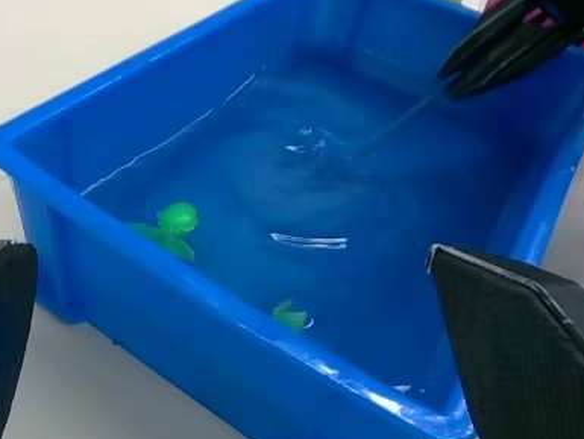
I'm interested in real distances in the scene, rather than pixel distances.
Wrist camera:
Let me check the distance from pixel [360, 3] to pixel [91, 219]. Round it. Reply in plain English.
The Euclidean distance from pixel [360, 3] to pixel [91, 219] measures 0.30 m.
Let me check the distance from pixel [511, 63] to pixel [290, 430]. Round it. Reply in plain English.
The Euclidean distance from pixel [511, 63] to pixel [290, 430] measures 0.23 m.
Let me check the distance from pixel [205, 306] to pixel [64, 240]. Round it. Reply in plain English.
The Euclidean distance from pixel [205, 306] to pixel [64, 240] measures 0.07 m.
Can you tell how far pixel [64, 240] is from the camera? Round it. Reply in plain English.
The distance from the camera to pixel [64, 240] comes out to 0.22 m.
Which is more close to camera, pixel [290, 430] or pixel [416, 424]? Reply in plain English.
The nearer to the camera, of pixel [290, 430] and pixel [416, 424], is pixel [416, 424].
please estimate depth for pixel [360, 3]
Round it. Reply in plain English.
In camera coordinates, pixel [360, 3] has a depth of 0.42 m.
